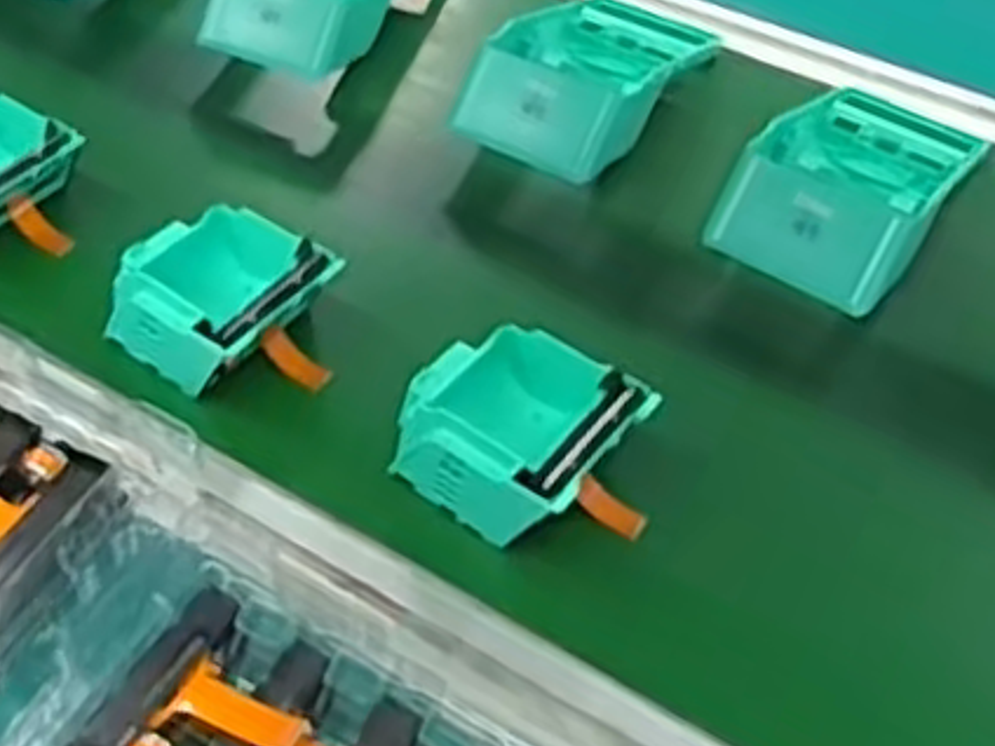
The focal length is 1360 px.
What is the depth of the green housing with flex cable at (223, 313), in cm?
56.8
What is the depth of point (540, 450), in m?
0.49
